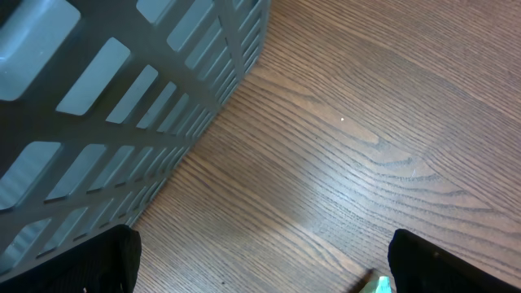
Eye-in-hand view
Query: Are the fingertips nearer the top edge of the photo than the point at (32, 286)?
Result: Yes.
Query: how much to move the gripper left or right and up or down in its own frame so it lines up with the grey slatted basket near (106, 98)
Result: Left by 2.4 inches, up by 1.7 inches.
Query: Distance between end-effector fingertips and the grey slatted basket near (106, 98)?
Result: 3.2 inches.
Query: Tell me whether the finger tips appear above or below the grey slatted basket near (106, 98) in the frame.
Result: Below.
